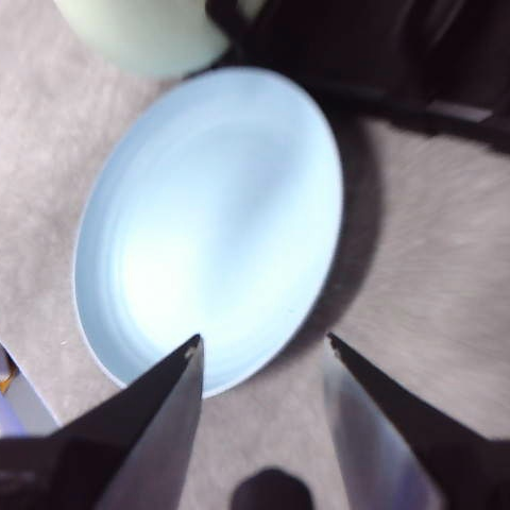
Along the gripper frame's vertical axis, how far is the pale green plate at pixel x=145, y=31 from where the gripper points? Up: 9.0 centimetres.
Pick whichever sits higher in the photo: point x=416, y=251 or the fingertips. Point x=416, y=251.
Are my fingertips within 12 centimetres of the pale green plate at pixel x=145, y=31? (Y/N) N.
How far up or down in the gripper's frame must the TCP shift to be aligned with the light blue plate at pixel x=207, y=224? Down: 2.1 centimetres.
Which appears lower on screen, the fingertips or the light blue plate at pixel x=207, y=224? The fingertips.
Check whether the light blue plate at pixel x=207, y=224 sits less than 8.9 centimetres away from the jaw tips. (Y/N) N.
